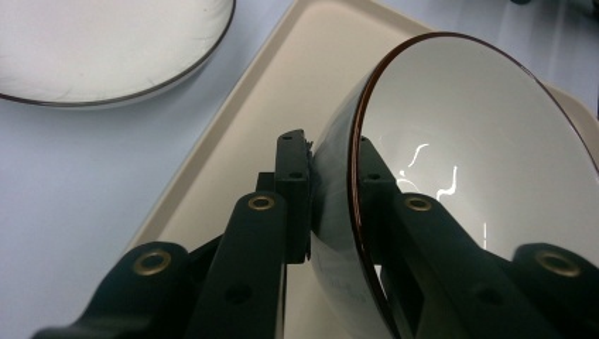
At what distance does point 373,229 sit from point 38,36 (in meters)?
0.252

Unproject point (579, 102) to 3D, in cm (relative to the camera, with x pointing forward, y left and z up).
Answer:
(25.7, -23.7, 5.7)

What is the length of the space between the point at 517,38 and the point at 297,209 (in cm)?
32.1

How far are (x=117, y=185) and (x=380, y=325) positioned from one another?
0.564 ft

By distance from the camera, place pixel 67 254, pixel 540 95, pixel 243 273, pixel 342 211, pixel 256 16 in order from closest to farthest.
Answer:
pixel 243 273, pixel 342 211, pixel 540 95, pixel 67 254, pixel 256 16

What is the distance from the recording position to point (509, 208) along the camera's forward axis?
12.6 cm

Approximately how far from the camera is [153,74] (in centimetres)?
20.4

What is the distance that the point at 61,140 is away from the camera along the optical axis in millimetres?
186

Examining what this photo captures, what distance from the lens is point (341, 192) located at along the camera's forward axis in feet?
0.256

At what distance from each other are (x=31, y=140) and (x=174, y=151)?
8.3 centimetres

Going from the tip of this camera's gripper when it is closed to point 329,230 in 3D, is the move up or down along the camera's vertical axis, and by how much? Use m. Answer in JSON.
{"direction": "down", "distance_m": 0.021}

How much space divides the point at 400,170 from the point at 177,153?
13.6 centimetres

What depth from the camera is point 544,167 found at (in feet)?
0.389

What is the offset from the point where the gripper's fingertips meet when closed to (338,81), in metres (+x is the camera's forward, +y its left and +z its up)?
(0.126, -0.025, 0.063)

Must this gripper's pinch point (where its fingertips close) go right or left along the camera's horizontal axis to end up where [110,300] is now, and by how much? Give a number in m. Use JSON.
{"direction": "left", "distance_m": 0.036}

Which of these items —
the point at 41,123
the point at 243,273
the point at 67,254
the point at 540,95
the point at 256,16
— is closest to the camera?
the point at 243,273

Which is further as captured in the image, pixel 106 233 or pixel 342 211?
pixel 106 233

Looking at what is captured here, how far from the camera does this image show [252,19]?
244mm

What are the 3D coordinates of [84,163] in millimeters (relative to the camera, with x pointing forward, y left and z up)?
(184, 130, 4)

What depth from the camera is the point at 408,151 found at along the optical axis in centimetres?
14.1

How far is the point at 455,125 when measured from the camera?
0.129 meters

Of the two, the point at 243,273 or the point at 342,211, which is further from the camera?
the point at 342,211

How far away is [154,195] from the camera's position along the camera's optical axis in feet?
0.602

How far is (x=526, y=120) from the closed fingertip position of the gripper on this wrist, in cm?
8.2

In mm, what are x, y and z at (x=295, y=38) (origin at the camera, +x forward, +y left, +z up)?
(241, 3, 103)

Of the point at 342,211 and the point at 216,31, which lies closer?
the point at 342,211

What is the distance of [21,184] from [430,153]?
0.222 metres
